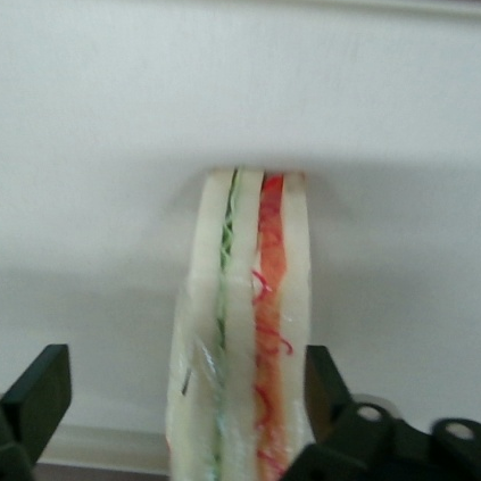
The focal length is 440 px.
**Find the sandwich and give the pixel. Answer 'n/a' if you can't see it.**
<243, 321>

